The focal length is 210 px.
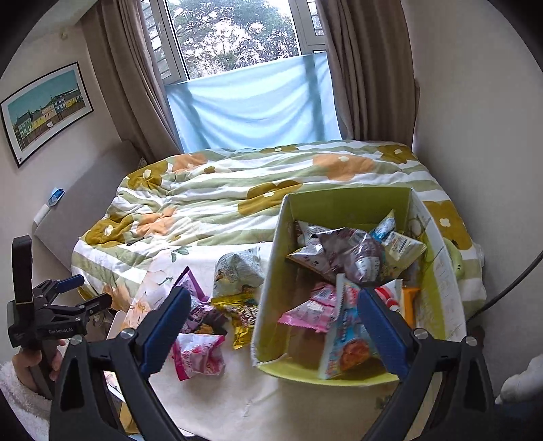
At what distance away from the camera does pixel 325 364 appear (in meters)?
0.179

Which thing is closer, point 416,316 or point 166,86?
point 416,316

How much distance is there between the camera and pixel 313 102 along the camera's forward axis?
1254 millimetres

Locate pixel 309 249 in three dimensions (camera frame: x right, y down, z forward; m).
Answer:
(0.061, 0.029, 0.341)

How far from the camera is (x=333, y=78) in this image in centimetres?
95.9

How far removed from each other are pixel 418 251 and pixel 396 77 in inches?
50.40

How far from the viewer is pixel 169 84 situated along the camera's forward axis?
117.2 cm

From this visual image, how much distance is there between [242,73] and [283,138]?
60.2 cm

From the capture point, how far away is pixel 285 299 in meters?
0.310

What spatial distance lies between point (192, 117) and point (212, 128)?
7.73 inches

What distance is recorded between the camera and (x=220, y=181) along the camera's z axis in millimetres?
1045

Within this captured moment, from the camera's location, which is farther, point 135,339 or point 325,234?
point 325,234

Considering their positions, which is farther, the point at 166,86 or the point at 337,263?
the point at 166,86

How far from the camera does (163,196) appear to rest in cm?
114.6

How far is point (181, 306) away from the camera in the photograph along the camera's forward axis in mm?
96

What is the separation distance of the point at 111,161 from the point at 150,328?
5.470 feet

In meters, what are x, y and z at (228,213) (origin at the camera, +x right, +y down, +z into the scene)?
(-0.191, -0.080, 0.893)

